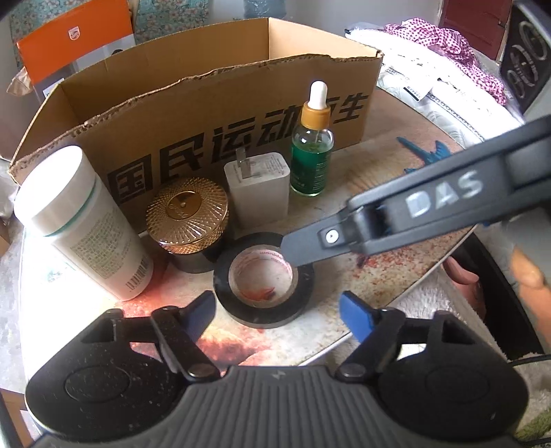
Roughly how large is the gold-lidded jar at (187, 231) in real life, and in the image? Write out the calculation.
Real size ≈ 7.0 cm
Edge pixels: (187, 177), (187, 272)
Size in the image = 272 - 177 = 95 px
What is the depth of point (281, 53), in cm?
31.7
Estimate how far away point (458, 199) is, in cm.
6.4
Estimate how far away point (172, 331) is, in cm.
7.9
